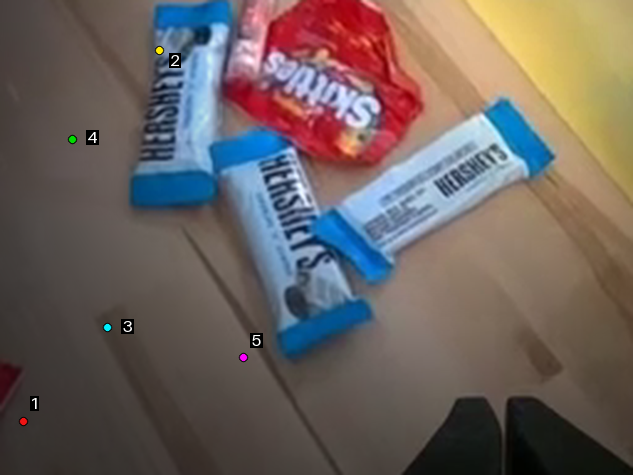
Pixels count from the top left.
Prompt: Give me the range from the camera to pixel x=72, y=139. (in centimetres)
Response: 34.2 centimetres.

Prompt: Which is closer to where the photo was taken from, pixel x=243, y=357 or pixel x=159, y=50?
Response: Pixel x=243, y=357.

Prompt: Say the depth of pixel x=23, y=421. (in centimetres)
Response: 29.0 centimetres.

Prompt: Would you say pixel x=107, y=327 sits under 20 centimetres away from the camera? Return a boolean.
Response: False

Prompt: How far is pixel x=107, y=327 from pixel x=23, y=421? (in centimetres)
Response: 4.2 centimetres.

